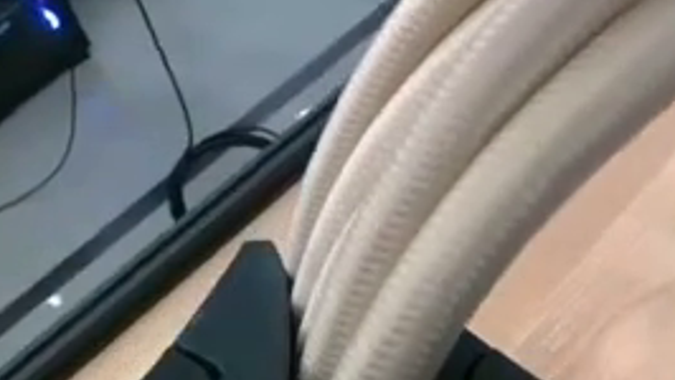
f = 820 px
Input: checking depth order, the surface at column 41, row 176 or the surface at column 156, row 348 nearer the camera?
Output: surface at column 156, row 348
Input: checking depth order, the surface at column 211, row 59 or the surface at column 506, row 165 nearer the camera?
Output: surface at column 506, row 165
Input: Check: the surface at column 422, row 285 nearer than 1.4 inches to camera? Reply YES or NO.
Output: NO
Input: Tell me how far into the scene the surface at column 635, row 82 sits, measured from the camera. In inches, please.
Output: 3
